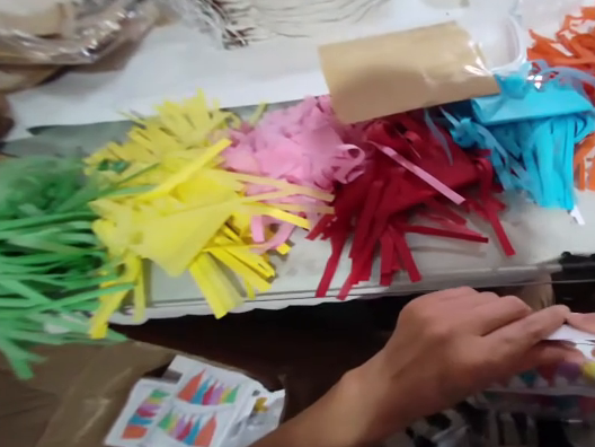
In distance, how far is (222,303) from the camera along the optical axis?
409 millimetres

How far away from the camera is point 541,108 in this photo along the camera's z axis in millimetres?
293

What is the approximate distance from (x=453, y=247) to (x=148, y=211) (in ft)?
1.009

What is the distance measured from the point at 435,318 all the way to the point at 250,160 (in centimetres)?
30.6

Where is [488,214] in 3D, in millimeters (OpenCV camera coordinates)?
(175, -10, 307)

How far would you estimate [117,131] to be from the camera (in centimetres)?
62.9

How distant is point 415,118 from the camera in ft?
1.153

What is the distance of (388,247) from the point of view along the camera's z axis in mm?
344

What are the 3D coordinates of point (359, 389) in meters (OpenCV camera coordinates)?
(0.040, 0.146, 0.247)

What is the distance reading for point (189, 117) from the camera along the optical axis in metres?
0.557

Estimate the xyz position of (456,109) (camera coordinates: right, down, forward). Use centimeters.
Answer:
(15.4, -15.8, 33.6)

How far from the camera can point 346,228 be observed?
37.5 centimetres

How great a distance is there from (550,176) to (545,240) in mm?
87

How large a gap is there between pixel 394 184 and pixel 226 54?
17.02 inches

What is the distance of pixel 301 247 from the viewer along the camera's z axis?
1.342 feet

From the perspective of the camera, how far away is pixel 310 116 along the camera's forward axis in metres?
0.462
